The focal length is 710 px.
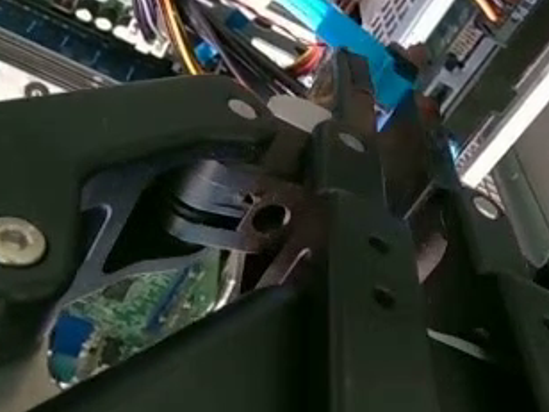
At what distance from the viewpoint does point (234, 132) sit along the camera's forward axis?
0.357ft

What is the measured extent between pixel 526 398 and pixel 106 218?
0.189 feet

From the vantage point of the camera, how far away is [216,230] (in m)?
0.113

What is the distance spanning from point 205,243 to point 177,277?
318 mm

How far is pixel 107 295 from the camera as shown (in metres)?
0.439

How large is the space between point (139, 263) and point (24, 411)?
3.7cm

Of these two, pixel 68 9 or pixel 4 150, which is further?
pixel 68 9

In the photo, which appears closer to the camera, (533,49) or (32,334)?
(32,334)

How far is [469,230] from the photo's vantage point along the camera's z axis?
11.7 centimetres

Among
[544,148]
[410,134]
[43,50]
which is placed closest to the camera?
[410,134]

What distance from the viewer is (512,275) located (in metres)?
0.102

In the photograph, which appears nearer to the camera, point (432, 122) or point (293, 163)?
point (293, 163)

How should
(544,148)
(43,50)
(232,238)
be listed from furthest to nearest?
(43,50) > (544,148) > (232,238)

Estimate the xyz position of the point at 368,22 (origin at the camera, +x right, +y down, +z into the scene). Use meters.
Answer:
(0.032, -0.063, 0.239)

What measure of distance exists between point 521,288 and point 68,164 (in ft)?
0.208

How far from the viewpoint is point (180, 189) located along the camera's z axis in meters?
0.109

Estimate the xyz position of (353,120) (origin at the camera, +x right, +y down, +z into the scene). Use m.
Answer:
(0.015, -0.016, 0.132)

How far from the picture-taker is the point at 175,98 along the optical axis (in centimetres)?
10.9

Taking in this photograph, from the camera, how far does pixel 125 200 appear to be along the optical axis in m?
0.098

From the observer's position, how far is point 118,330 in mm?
459

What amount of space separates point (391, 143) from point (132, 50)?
0.211 meters

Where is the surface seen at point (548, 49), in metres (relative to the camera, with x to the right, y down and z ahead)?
(0.075, -0.043, 0.187)
